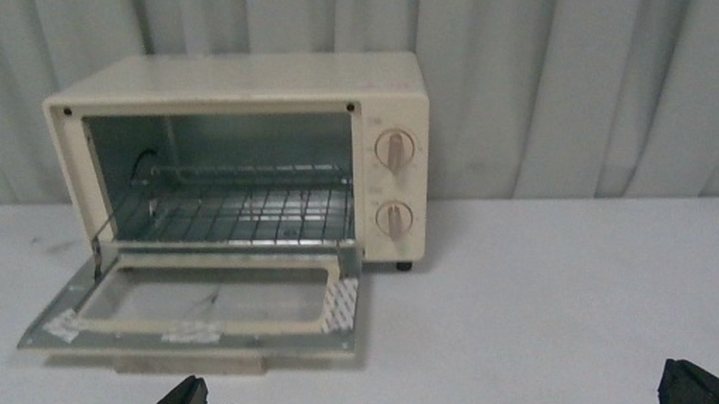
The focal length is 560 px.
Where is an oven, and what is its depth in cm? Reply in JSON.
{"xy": [239, 182], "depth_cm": 72.8}
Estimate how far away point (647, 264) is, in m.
0.67
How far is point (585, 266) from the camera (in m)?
0.67
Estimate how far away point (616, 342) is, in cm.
52.3
